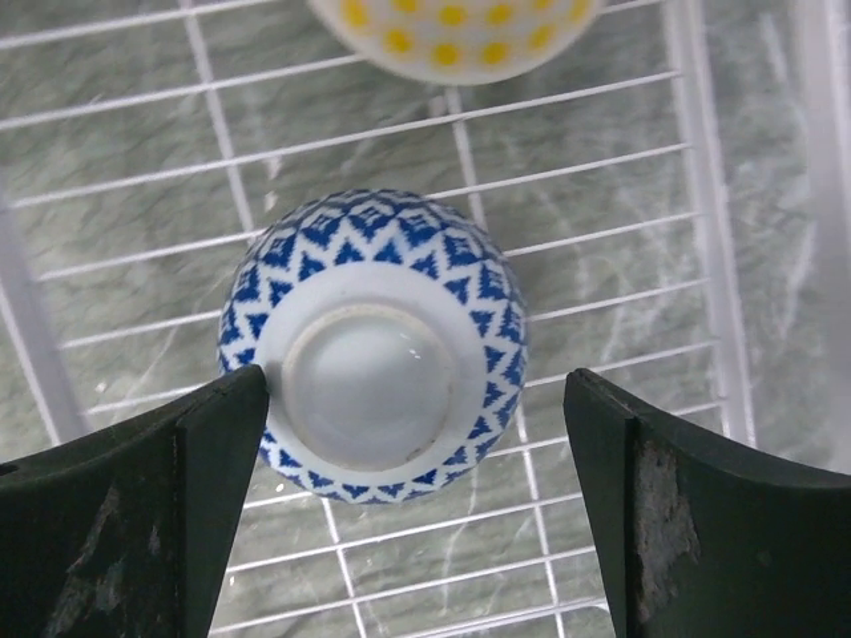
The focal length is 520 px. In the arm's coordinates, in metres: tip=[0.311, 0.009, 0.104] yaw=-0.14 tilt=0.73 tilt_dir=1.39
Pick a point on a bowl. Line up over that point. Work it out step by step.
Bowl: pixel (376, 309)
Where the gripper would land: (424, 374)
Error right in the picture ≈ -0.013 m
Error up in the picture ≈ 0.021 m
Picture right, in the arm's axes = (cos(yaw), sin(yaw)) = (cos(-0.14), sin(-0.14)) = (0.990, -0.140)
Picture up, in the arm's axes = (-sin(yaw), cos(yaw)) = (0.140, 0.990)
Move = error right * picture right + error up * picture up = -0.013 * (0.990, -0.140) + 0.021 * (0.140, 0.990) = (-0.010, 0.023) m
New position = tip + move = (0.311, 0.009) + (-0.010, 0.023) = (0.301, 0.032) m
Length of the move = sqrt((-0.010)^2 + 0.023^2) = 0.025 m
Lined up before the move (within 0.02 m)? 0.025 >= 0.02, so no
